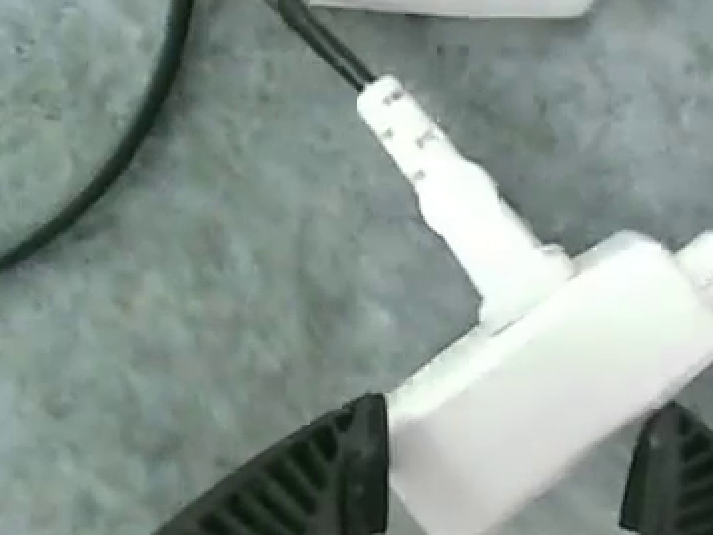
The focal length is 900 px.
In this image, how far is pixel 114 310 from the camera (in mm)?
171

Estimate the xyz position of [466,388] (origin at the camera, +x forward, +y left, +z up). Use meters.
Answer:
(0.125, -0.015, -0.017)

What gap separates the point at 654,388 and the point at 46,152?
0.375 feet

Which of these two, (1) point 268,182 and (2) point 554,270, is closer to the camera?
(2) point 554,270

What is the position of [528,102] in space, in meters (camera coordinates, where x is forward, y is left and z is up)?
(0.148, -0.028, 0.027)

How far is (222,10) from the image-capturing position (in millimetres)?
160

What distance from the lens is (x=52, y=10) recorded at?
0.167m

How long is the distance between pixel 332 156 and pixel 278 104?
0.043 feet

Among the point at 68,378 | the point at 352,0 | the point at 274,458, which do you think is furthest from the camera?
the point at 68,378

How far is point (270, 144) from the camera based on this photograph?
160 mm

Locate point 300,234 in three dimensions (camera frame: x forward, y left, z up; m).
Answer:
(0.160, 0.010, 0.006)

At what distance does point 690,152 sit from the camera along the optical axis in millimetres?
143

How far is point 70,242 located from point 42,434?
0.122 feet

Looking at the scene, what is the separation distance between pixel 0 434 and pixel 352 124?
9.0cm

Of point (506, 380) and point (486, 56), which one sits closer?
point (506, 380)

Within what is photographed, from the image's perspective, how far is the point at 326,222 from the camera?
15.9 cm

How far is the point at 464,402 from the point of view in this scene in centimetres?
12.5

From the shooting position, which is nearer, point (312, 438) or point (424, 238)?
point (312, 438)

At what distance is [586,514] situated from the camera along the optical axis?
0.152 meters

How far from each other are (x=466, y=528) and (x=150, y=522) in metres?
0.070

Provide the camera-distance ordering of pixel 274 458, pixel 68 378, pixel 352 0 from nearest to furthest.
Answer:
pixel 274 458, pixel 352 0, pixel 68 378

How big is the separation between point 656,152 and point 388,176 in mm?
45

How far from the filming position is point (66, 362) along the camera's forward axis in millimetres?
174
